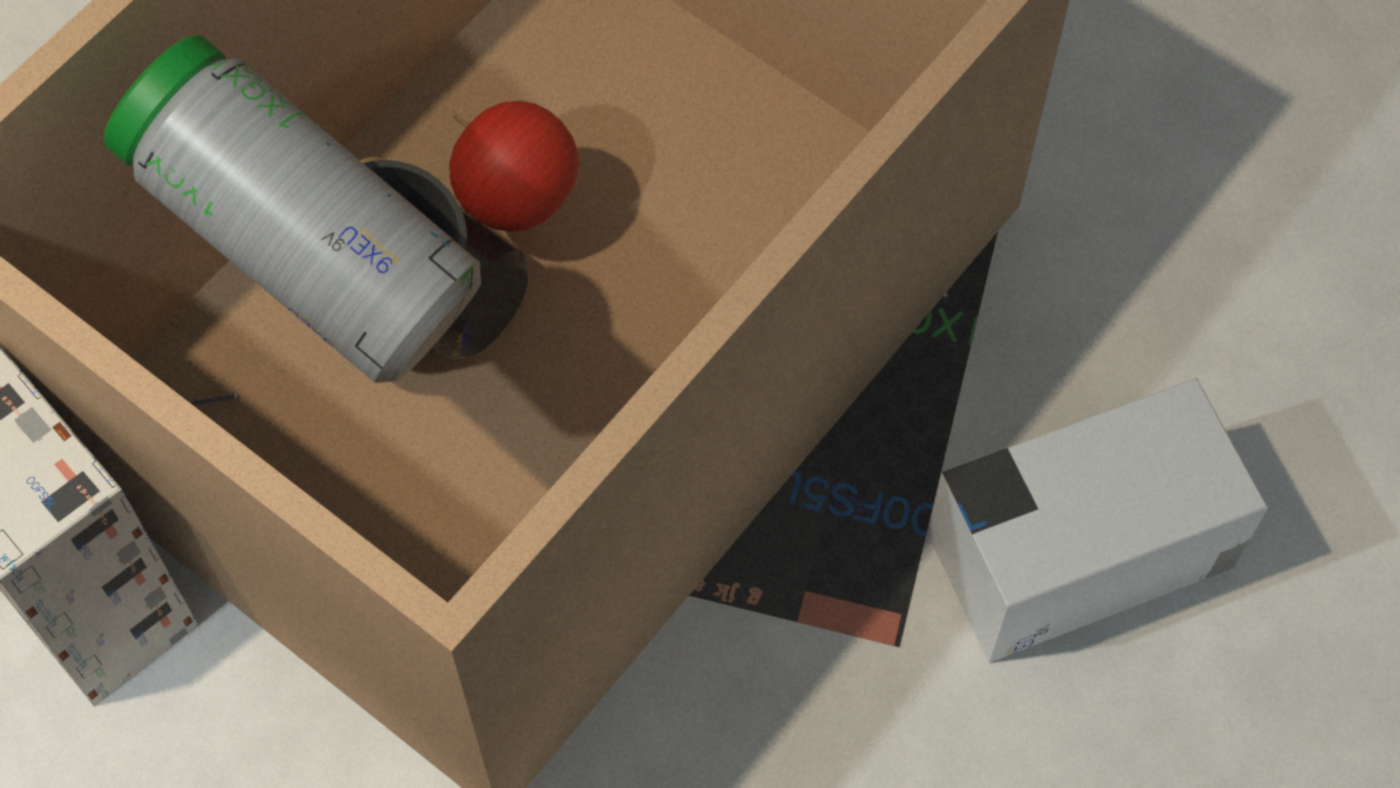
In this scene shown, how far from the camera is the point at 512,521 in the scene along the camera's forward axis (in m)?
1.077

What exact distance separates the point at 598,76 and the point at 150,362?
0.269 meters

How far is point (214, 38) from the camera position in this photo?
1009mm

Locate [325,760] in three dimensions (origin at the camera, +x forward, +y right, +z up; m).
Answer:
(1.029, -0.167, -0.164)

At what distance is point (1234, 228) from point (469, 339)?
1.262 feet

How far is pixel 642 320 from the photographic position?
1123mm

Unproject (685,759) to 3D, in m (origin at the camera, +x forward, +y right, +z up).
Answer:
(1.029, -0.006, -0.163)

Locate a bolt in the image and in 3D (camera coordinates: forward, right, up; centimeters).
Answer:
[213,399], at (110.0, -23.2, -0.3)

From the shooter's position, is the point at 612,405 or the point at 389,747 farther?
the point at 612,405

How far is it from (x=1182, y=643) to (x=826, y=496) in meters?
0.177

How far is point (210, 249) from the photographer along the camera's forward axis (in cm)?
111.5

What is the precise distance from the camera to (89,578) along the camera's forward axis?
950 mm

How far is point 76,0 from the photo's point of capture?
1209 mm

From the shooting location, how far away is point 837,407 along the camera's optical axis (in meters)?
1.087

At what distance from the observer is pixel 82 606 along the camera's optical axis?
0.964 metres

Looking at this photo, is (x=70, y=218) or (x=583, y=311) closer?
(x=70, y=218)

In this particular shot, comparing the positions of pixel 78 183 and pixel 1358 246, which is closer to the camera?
pixel 78 183

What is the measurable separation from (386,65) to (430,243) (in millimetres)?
261
